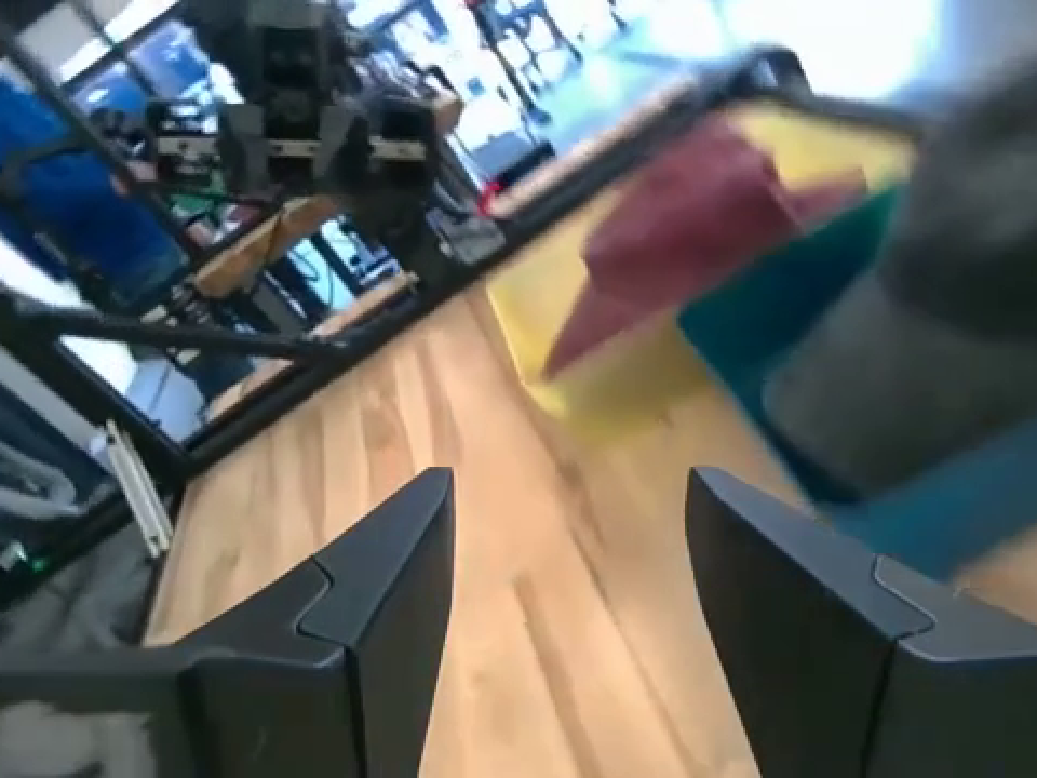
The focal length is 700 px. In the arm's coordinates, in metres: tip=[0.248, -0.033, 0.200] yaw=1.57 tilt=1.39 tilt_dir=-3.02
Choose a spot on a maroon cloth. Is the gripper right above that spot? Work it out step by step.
Maroon cloth: at (705, 212)
Where the gripper would land: below the image
Error right in the image ≈ 0.052 m
Error up in the image ≈ 0.327 m
Image right, in the arm's axes = (cos(yaw), sin(yaw)) = (cos(1.57), sin(1.57)) = (0.001, 1.000)
Image up, in the arm's axes = (-sin(yaw), cos(yaw)) = (-1.000, 0.001)
Move = error right · image right + error up · image up = 0.052 · (0.001, 1.000) + 0.327 · (-1.000, 0.001) = (-0.327, 0.052) m
Goal = tip + move = (0.248, -0.033) + (-0.327, 0.052) = (-0.079, 0.019) m
Distance to move = √((-0.327)² + 0.052²) = 0.331 m
Lined up (within 0.02 m)? 0.331 ≥ 0.02, so no
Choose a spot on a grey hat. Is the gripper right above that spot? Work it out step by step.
Grey hat: at (1035, 279)
Where the gripper would land: below the image
Error right in the image ≈ 0.143 m
Error up in the image ≈ 0.168 m
Image right, in the arm's axes = (cos(yaw), sin(yaw)) = (cos(1.57), sin(1.57)) = (0.001, 1.000)
Image up, in the arm's axes = (-sin(yaw), cos(yaw)) = (-1.000, 0.001)
Move = error right · image right + error up · image up = 0.143 · (0.001, 1.000) + 0.168 · (-1.000, 0.001) = (-0.168, 0.143) m
Goal = tip + move = (0.248, -0.033) + (-0.168, 0.143) = (0.080, 0.110) m
Distance to move = √((-0.168)² + 0.143²) = 0.221 m
Lined up (within 0.02 m)? 0.221 ≥ 0.02, so no
